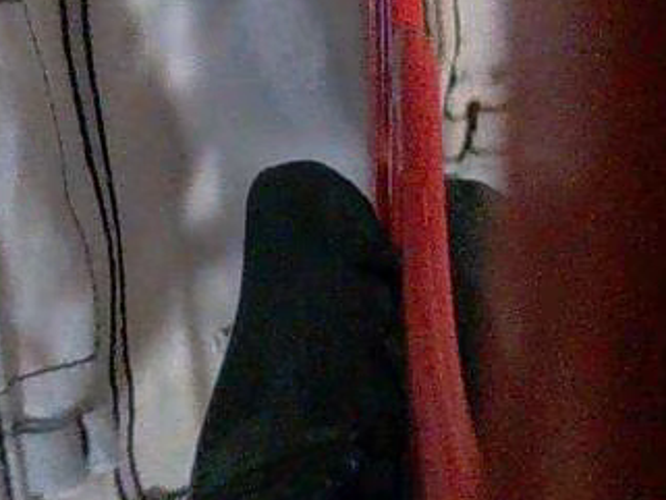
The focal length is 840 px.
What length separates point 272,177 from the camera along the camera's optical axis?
0.09 metres

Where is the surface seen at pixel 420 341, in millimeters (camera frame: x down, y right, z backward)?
(9, 8, -83)

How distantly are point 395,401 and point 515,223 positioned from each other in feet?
0.14

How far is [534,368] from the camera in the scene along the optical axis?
0.337 feet

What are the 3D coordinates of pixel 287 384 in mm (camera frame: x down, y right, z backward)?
(11, -4, -69)

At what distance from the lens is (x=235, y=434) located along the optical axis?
0.222ft

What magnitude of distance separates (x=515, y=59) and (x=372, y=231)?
4.0cm

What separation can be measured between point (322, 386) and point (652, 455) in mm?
59

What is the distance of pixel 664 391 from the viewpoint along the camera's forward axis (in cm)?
11.1

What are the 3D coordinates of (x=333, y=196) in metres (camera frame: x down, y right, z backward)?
(-0.006, 0.000, -0.090)

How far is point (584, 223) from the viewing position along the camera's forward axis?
0.361 ft

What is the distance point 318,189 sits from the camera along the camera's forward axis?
0.297ft

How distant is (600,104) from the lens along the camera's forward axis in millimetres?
110

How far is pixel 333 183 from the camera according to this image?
0.09 metres

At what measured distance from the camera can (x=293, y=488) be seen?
0.214 feet

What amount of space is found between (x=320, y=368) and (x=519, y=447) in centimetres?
3.9
